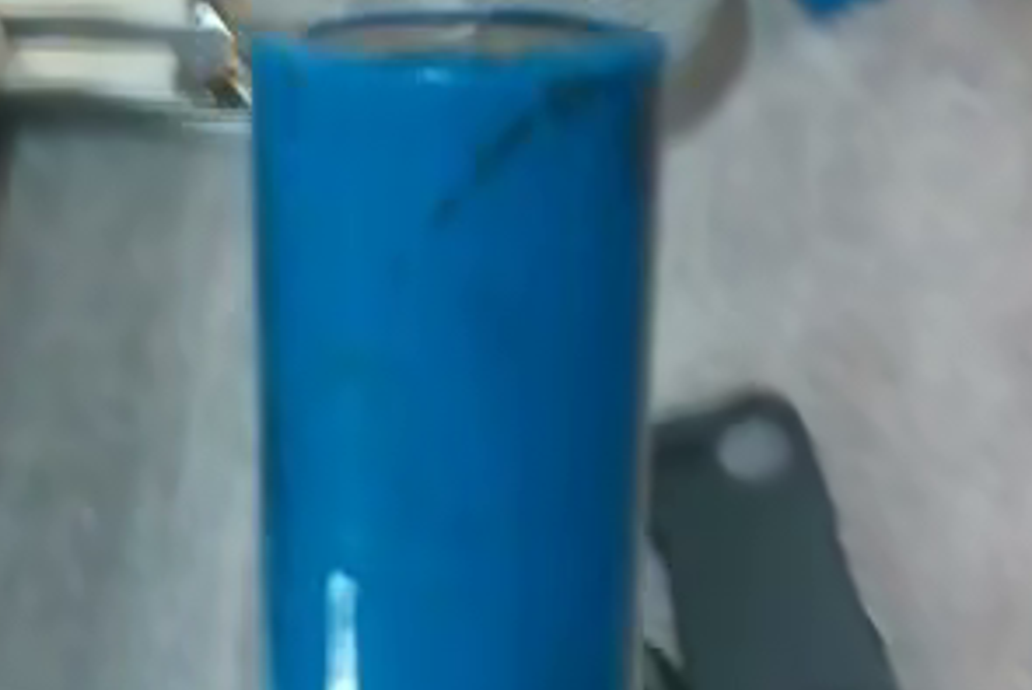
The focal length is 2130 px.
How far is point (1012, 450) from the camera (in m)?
0.373
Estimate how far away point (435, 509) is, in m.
0.077
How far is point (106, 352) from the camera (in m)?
0.436
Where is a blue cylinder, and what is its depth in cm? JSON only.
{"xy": [453, 162], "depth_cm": 7.2}
